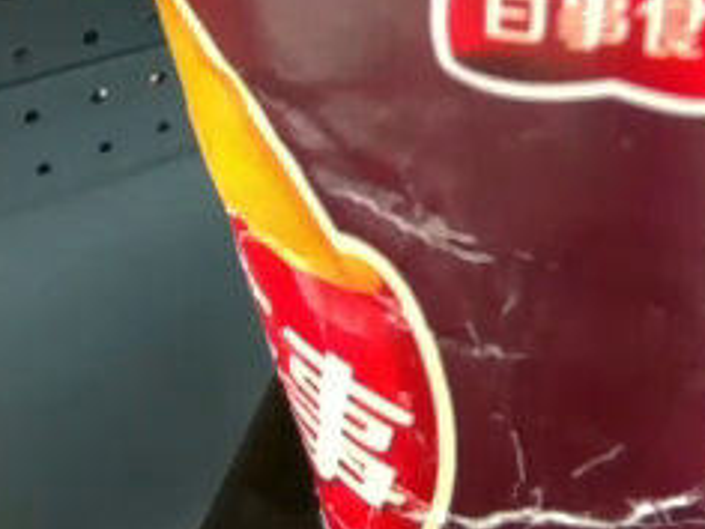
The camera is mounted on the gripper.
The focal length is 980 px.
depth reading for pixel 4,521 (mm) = 295
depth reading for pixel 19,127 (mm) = 358
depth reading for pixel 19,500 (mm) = 300
